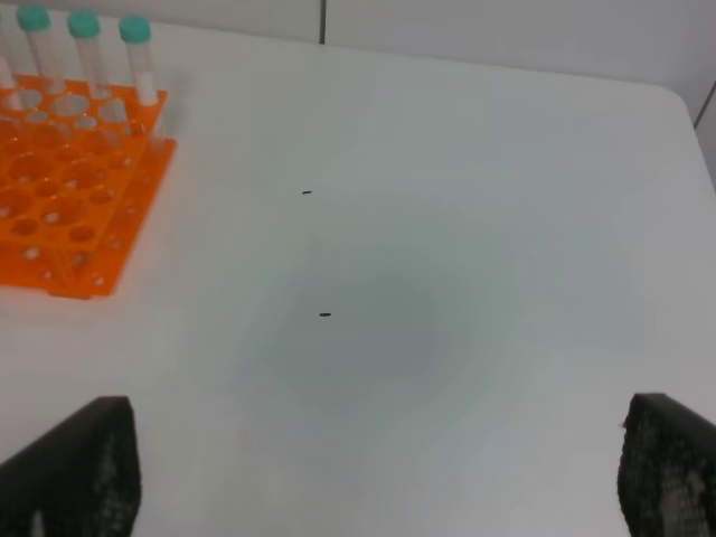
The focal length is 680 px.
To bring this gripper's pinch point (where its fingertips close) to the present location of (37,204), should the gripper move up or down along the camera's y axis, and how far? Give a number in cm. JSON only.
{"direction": "up", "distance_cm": 7.2}

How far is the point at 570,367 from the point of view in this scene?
1.492 feet

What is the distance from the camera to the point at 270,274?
0.492 meters

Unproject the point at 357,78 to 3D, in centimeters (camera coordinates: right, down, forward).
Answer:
(-0.3, -18.5, 66.3)

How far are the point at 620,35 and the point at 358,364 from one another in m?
0.430

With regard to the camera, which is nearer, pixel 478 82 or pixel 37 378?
pixel 37 378

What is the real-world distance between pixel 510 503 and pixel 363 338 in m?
0.139

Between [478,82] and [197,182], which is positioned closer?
[197,182]

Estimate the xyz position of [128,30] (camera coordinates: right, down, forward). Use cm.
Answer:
(-15.7, -16.2, 46.6)

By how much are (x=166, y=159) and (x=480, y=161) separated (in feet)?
0.869

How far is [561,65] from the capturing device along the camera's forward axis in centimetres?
68.4

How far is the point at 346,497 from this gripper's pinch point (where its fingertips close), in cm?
28.5

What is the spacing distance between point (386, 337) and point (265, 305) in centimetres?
8.7

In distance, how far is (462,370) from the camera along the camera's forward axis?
1.469ft

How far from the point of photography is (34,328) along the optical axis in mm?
450

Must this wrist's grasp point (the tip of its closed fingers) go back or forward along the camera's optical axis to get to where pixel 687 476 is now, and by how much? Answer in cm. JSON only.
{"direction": "back", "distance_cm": 2.1}

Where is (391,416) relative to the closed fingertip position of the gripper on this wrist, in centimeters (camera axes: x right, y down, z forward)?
(1.6, 6.1, 30.2)

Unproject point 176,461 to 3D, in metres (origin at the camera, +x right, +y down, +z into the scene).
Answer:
(-0.106, 0.111, 0.396)

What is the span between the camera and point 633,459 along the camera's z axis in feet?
0.384

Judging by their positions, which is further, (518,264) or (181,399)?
(518,264)

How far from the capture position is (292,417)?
41.8cm

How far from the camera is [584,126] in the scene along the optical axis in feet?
2.076

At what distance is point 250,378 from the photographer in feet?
1.426

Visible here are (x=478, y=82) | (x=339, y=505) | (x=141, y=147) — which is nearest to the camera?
(x=339, y=505)

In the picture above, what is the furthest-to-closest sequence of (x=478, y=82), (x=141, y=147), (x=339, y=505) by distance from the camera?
(x=478, y=82)
(x=141, y=147)
(x=339, y=505)

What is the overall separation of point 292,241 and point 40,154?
0.182 m

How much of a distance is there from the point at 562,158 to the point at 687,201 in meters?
0.107
